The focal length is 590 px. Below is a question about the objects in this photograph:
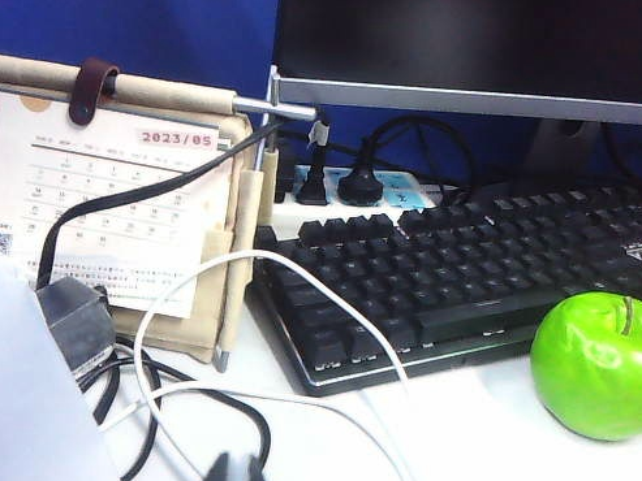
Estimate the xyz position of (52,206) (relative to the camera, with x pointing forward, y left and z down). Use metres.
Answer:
(0.337, 0.155, -0.020)

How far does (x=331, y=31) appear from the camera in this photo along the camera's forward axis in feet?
1.259

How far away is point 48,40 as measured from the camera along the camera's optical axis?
482 mm

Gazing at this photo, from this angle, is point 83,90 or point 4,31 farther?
point 4,31

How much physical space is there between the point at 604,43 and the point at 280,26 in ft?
0.769

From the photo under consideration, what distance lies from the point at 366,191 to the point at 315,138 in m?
0.076

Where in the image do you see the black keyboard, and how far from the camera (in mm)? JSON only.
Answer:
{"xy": [478, 272], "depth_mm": 418}

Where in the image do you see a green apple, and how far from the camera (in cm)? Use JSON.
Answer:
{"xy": [610, 367], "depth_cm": 32.1}

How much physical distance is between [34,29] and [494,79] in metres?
0.366

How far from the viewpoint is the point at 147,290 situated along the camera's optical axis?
0.340 meters

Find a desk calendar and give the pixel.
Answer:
(82, 194)

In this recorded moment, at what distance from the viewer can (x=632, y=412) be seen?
0.323 metres

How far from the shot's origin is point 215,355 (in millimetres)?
355

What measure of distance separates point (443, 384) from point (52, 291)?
23.5 cm

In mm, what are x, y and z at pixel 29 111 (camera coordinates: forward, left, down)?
(334, 168, -75)

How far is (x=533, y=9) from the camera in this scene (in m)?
0.407

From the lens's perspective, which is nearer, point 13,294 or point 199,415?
point 13,294

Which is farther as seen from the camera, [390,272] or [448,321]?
[390,272]

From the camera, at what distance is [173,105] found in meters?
0.335

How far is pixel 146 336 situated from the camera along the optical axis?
350mm
